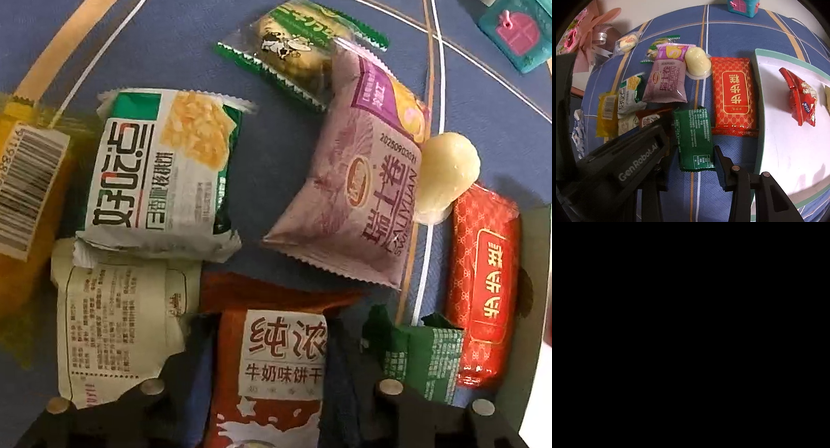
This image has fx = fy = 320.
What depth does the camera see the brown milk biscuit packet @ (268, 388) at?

9.6 cm

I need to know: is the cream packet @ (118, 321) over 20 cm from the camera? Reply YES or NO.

NO

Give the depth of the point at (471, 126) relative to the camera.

17.3 cm

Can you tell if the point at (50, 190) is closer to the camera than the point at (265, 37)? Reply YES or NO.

YES

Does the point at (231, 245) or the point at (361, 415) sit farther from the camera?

The point at (231, 245)

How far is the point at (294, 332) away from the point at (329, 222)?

3.9 cm

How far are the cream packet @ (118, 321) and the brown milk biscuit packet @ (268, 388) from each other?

5.8 cm

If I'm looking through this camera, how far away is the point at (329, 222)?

10.7 cm

